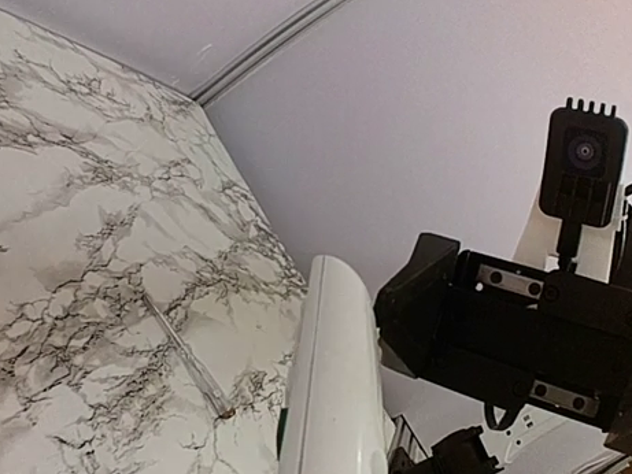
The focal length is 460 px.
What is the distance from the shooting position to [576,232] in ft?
0.62

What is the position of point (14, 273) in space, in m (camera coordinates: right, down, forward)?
(-0.205, 0.022, 0.269)

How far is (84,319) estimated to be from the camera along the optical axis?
1.004 ft

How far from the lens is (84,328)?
30.1 cm

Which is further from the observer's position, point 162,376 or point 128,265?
point 128,265

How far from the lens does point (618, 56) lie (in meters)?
0.69

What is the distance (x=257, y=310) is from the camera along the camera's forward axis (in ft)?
1.86

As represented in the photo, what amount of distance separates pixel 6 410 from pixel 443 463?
1.684ft

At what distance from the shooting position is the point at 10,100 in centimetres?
35.4

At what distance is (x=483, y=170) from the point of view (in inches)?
29.78

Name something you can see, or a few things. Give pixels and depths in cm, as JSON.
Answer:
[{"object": "thin grey stick", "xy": [188, 358], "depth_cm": 38.8}, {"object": "remote control", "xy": [329, 447], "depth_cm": 7.3}]

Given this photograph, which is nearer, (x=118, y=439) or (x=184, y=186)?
(x=118, y=439)

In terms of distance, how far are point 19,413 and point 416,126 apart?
2.403 ft

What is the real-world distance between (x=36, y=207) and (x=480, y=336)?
0.33 meters

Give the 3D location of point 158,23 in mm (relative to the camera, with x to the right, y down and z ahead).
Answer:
(-246, -333, 644)

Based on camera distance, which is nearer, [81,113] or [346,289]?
[346,289]

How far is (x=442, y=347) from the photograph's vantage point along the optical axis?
8.14 inches

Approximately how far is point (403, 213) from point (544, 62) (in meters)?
0.39
